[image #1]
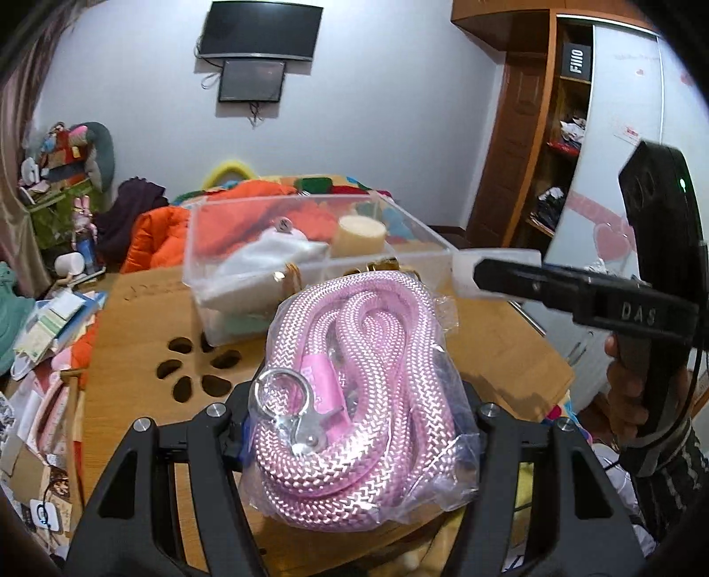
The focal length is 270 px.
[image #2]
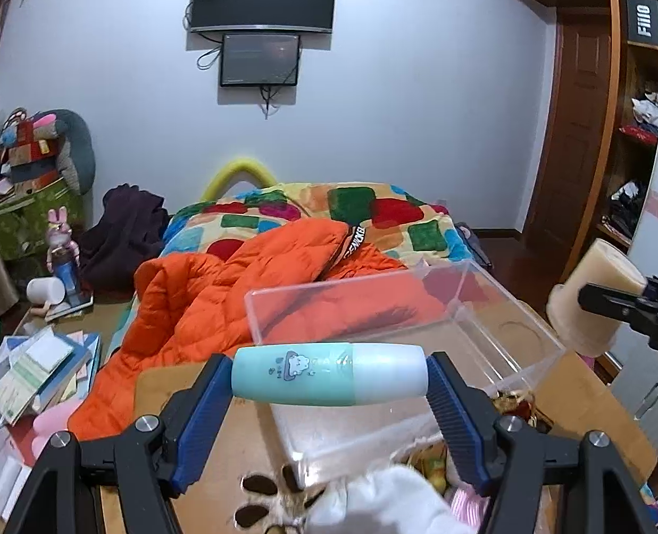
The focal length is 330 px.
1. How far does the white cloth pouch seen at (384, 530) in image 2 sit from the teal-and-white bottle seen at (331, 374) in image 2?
12.2 centimetres
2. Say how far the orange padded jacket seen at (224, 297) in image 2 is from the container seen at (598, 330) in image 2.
40.8 centimetres
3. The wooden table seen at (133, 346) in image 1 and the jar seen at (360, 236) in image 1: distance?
24.8 centimetres
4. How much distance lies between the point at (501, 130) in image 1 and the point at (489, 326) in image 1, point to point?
243.5 centimetres
